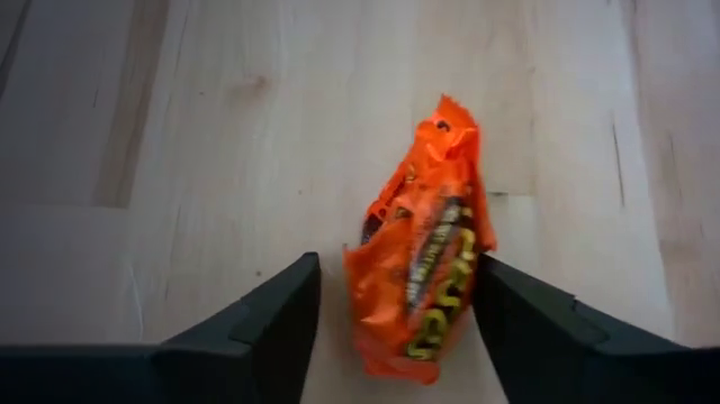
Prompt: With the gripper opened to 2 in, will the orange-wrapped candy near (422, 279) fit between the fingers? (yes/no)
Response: yes

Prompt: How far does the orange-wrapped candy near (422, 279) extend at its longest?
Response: 2.8 in

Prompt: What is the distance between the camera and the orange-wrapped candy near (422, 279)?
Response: 3.4 in

